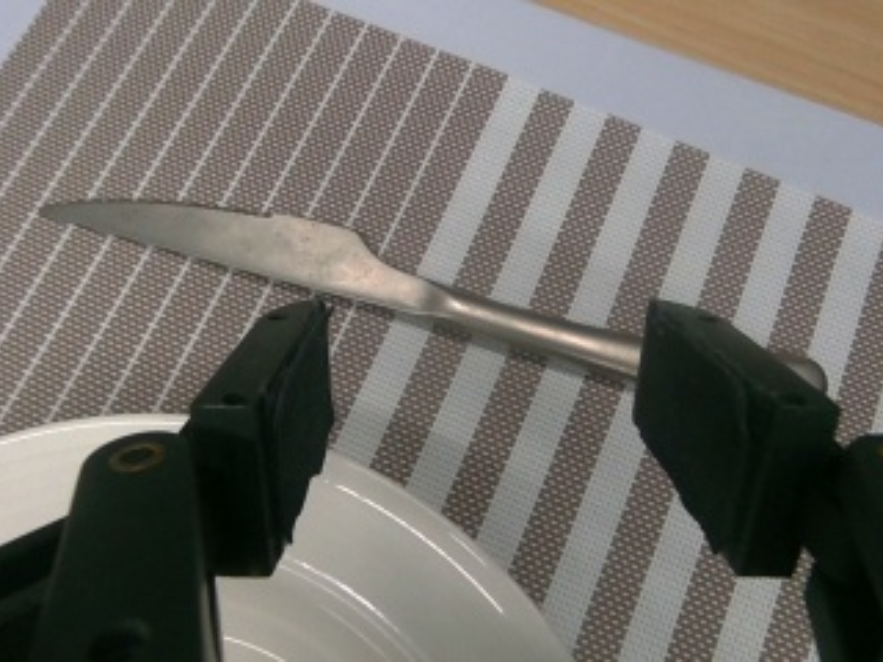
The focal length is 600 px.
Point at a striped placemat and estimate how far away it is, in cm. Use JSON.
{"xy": [544, 166], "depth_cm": 18.4}
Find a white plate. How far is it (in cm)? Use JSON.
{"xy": [382, 580], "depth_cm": 12.7}
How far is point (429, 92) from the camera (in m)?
0.190
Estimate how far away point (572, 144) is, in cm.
18.6
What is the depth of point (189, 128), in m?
0.186
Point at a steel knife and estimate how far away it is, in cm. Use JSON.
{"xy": [310, 255], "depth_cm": 17.3}
